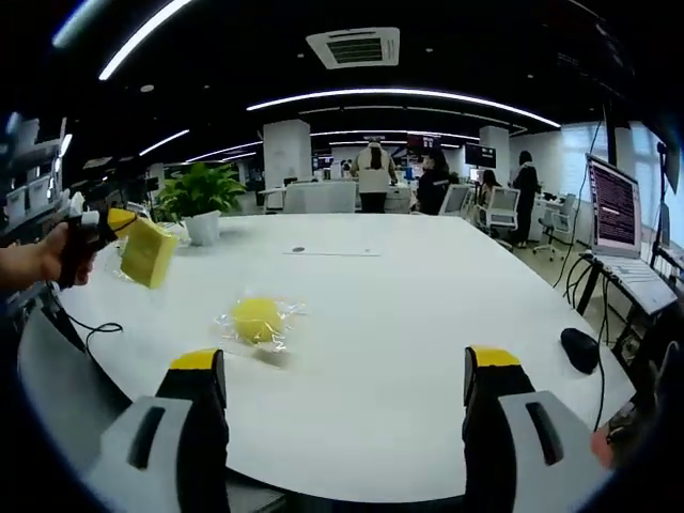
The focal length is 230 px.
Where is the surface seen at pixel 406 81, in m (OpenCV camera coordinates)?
(1.085, -2.978, 2.979)

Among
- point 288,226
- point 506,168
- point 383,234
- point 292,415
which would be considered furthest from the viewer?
point 506,168

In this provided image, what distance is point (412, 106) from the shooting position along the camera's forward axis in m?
4.087

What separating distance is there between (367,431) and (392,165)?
297.0 centimetres

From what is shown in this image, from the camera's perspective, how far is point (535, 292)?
36.4 centimetres

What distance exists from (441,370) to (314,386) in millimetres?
159

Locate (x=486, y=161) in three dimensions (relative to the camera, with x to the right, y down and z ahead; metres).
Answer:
(2.202, -1.405, 2.771)

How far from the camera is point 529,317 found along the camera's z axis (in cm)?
29.4

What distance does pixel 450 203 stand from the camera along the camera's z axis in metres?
1.868

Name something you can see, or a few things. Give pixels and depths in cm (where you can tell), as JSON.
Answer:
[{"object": "pale yellow rectangular silicone block", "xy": [146, 252]}, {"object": "round white table", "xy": [428, 309], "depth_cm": 36.7}]

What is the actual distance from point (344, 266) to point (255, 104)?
4540 mm

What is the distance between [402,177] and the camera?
15.075 ft

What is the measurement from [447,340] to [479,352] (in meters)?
0.236

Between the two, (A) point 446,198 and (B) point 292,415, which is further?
(A) point 446,198

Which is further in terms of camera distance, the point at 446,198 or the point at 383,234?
the point at 446,198

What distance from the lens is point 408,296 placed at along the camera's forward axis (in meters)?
0.411

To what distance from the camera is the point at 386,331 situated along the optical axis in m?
0.322

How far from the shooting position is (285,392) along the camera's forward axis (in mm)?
220
